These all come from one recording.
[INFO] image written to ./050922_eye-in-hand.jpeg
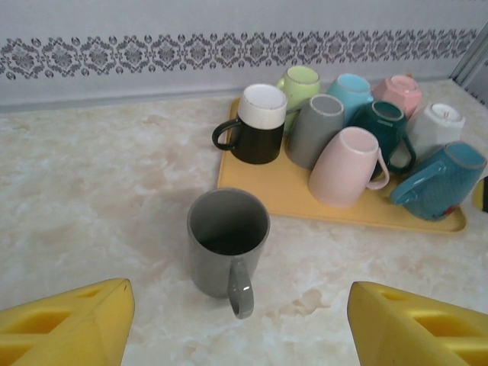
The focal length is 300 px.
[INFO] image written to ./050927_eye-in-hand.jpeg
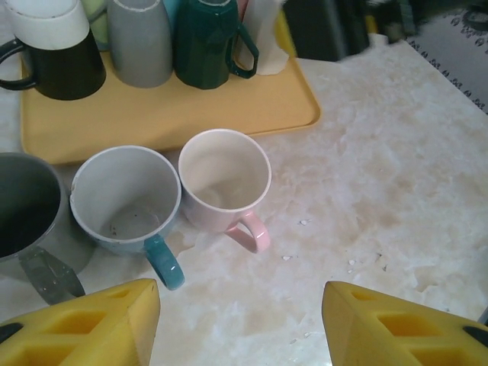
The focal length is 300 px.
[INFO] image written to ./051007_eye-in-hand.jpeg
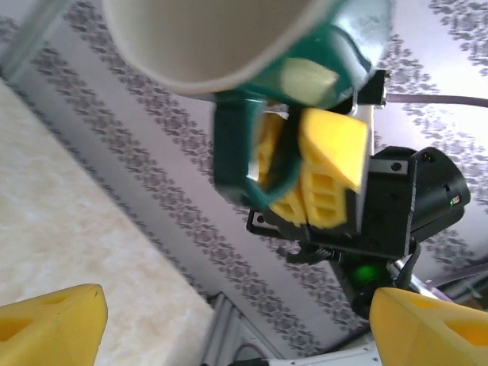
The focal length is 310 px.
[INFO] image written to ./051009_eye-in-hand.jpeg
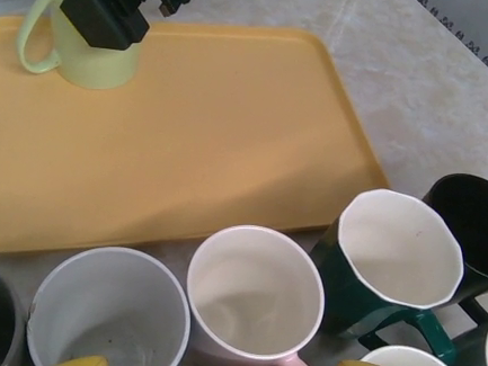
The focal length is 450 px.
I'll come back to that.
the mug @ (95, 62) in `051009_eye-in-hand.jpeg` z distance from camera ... 411 mm
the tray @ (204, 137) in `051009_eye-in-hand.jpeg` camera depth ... 437 mm
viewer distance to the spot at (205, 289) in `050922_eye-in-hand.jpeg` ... 341 mm
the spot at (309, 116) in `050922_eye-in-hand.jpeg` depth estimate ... 441 mm
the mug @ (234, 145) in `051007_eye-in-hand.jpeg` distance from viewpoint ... 96 mm
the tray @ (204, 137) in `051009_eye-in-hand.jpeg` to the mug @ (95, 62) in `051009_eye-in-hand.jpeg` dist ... 122 mm
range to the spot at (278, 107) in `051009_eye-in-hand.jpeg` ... 485 mm
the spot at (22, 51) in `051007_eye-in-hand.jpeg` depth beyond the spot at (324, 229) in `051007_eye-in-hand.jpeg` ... 509 mm
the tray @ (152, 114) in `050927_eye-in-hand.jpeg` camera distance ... 386 mm
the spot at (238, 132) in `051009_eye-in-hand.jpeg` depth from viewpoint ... 451 mm
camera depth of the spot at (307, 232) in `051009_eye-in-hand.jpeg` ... 404 mm
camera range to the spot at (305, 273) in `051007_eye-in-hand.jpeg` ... 723 mm
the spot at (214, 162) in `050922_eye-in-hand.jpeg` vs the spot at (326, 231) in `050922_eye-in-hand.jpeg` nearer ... the spot at (326, 231) in `050922_eye-in-hand.jpeg`
